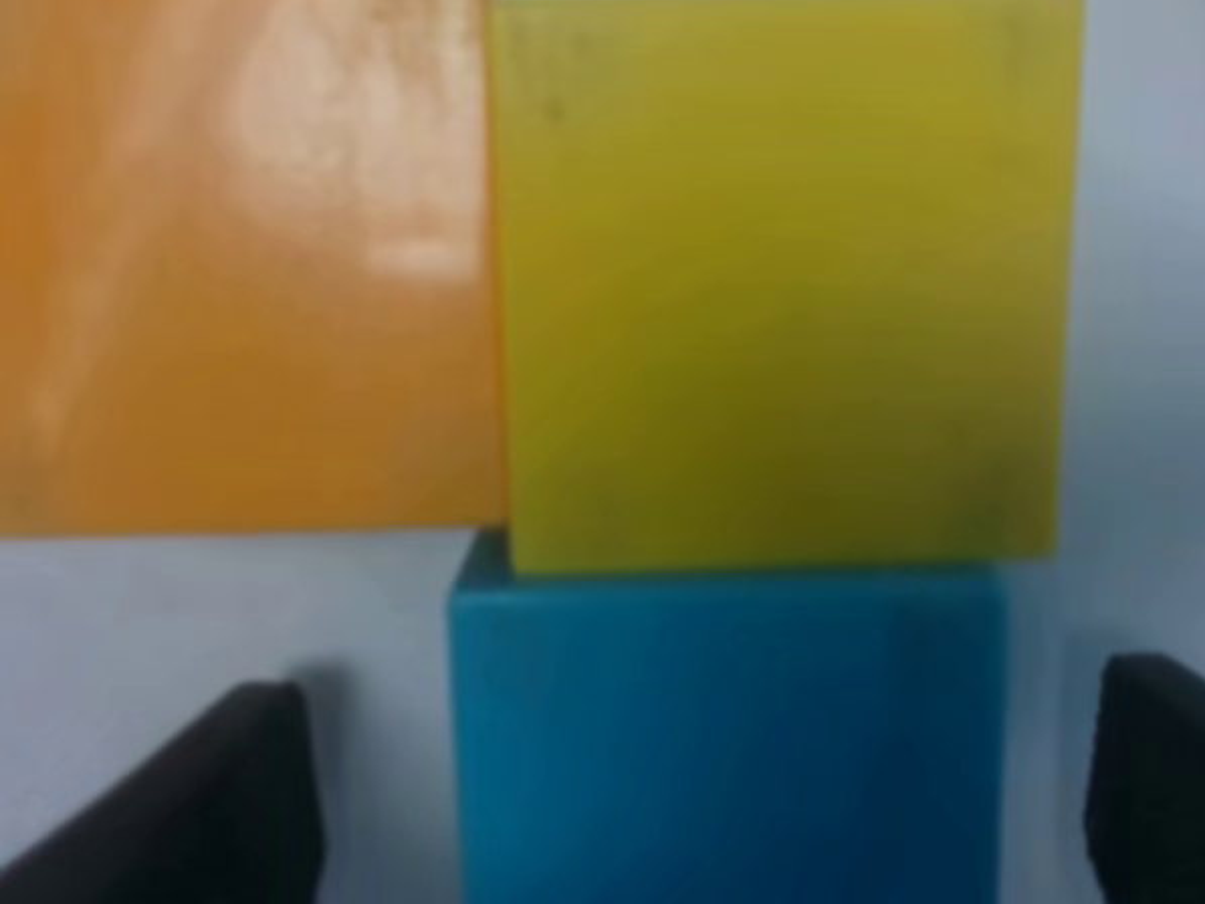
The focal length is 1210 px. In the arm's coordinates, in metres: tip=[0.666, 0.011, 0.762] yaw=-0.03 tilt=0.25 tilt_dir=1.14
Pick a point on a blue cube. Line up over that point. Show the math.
Blue cube: pixel (727, 733)
Where the gripper would land: (688, 739)
Gap right in the image ~ 0.000 m
Gap up in the image ~ 0.011 m
Image right, in the arm's axes = (cos(yaw), sin(yaw)) = (cos(-0.03), sin(-0.03)) = (1.000, -0.030)
Image up, in the arm's axes = (-sin(yaw), cos(yaw)) = (0.030, 1.000)
Move = gap right * image right + gap up * image up = 0.000 * (1.000, -0.030) + 0.011 * (0.030, 1.000) = (0.000, 0.011) m
Goal = tip + move = (0.666, 0.011) + (0.000, 0.011) = (0.666, 0.022) m
Length of the move = sqrt(0.000**2 + 0.011**2) = 0.011 m
Lined up before moving (within 0.02 m)? 0.011 < 0.02, so yes
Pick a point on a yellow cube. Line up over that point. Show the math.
Yellow cube: pixel (788, 279)
Where the gripper would land: (688, 739)
Gap right in the image ~ 0.005 m
Gap up in the image ~ 0.045 m
Image right, in the arm's axes = (cos(yaw), sin(yaw)) = (cos(-0.03), sin(-0.03)) = (1.000, -0.030)
Image up, in the arm's axes = (-sin(yaw), cos(yaw)) = (0.030, 1.000)
Move = gap right * image right + gap up * image up = 0.005 * (1.000, -0.030) + 0.045 * (0.030, 1.000) = (0.006, 0.045) m
Goal = tip + move = (0.666, 0.011) + (0.006, 0.045) = (0.672, 0.056) m
Length of the move = sqrt(0.006**2 + 0.045**2) = 0.045 m
Lined up before moving (within 0.02 m)? 0.045 >= 0.02, so no
